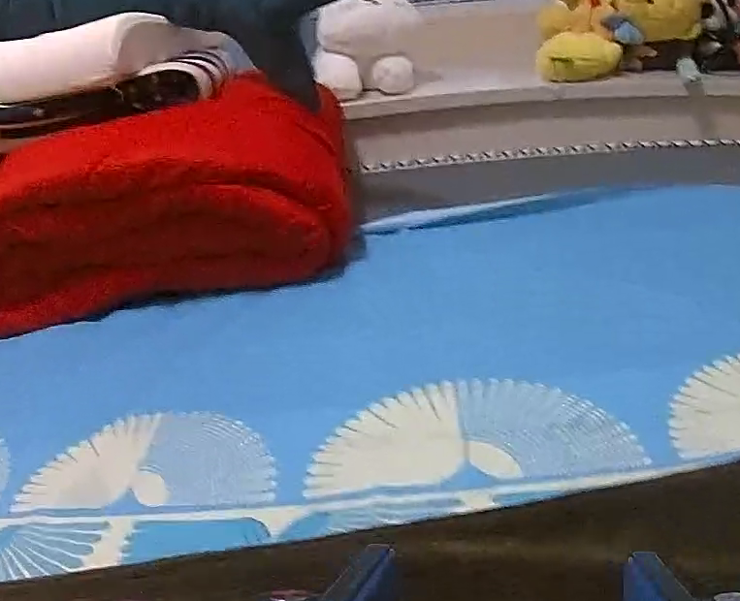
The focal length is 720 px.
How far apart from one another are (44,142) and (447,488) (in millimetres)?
793

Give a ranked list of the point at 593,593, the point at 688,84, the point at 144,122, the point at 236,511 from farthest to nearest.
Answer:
the point at 688,84, the point at 144,122, the point at 236,511, the point at 593,593

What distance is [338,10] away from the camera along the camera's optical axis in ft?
4.540

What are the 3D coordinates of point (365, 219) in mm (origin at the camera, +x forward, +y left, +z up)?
(1152, 10, 129)

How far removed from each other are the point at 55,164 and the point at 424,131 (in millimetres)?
722

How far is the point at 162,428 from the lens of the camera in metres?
0.700

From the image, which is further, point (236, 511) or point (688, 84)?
point (688, 84)

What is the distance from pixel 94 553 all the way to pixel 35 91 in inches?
28.36

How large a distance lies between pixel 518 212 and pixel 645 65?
58.4 cm

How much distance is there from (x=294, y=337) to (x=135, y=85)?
0.463 m

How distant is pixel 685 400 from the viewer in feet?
1.890

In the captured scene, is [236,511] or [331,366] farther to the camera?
[331,366]

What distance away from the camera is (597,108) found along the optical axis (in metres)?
1.319

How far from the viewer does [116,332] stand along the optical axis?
0.939 m

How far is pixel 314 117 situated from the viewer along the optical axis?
1.084m

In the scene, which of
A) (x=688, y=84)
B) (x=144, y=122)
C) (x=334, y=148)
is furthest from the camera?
(x=688, y=84)

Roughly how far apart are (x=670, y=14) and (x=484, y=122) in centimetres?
44.2

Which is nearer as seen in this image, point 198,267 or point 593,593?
point 593,593

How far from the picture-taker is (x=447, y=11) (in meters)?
2.006

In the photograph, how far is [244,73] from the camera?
1.122 metres

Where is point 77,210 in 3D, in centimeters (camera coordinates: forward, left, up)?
(90.9, 39.4, 12.6)

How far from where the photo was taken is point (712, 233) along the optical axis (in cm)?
89.7

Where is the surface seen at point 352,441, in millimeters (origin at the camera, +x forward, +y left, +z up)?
(621, 16, -121)
